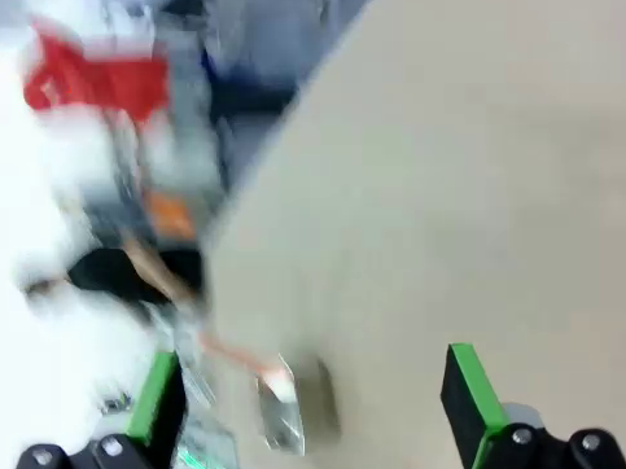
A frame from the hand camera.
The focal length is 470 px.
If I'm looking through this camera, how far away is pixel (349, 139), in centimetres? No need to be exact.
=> 55 cm
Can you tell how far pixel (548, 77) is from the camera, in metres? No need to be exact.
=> 0.29 m
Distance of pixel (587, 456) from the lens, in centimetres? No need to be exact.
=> 8 cm
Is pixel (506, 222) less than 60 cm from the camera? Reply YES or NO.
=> YES
